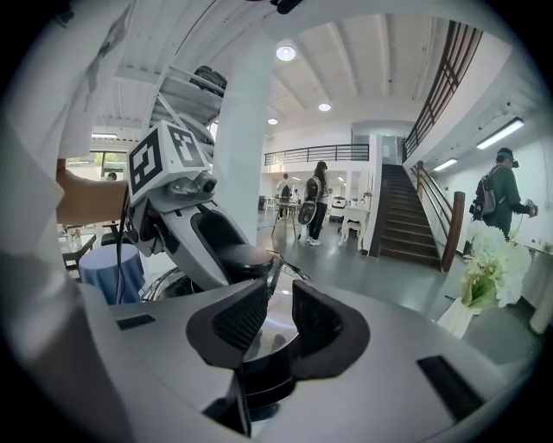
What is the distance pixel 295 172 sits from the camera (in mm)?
6499

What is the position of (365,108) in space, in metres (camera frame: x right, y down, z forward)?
(3.987, -4.924, 4.331)

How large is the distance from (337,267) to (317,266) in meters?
0.29

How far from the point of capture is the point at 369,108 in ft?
13.87

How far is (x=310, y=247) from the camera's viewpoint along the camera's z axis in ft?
7.70

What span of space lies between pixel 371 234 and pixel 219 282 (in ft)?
8.03

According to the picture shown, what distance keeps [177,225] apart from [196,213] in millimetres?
33

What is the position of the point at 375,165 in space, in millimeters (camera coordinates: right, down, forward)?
(1581, -814, 1769)

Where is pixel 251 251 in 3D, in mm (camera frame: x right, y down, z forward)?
(-32, 44, 155)

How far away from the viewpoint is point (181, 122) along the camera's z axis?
1.902 ft

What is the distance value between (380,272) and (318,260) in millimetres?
909

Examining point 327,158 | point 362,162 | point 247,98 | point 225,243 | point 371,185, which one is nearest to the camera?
point 225,243

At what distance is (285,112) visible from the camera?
242.73 inches

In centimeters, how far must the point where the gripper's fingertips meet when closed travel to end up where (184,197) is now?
12.2

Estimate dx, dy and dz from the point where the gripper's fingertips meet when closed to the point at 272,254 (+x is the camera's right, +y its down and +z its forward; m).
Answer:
(0.000, -0.006, 0.047)

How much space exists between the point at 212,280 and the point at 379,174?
2466 mm

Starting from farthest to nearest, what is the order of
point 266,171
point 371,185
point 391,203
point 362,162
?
point 266,171
point 362,162
point 391,203
point 371,185

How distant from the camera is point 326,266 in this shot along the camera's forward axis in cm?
169.5

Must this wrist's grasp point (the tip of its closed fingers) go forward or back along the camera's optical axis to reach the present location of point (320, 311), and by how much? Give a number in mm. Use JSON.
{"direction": "back", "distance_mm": 39}

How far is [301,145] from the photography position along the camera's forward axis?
6.24 metres

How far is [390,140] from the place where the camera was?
4.23m

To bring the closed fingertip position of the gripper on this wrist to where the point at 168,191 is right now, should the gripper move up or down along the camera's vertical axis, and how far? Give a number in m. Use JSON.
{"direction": "up", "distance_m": 0.077}

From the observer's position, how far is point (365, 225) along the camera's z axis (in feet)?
6.99

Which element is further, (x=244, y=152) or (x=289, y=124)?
(x=289, y=124)

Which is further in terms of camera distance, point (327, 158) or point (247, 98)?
point (327, 158)

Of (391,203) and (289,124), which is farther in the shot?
(289,124)

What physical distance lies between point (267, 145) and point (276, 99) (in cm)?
253.5
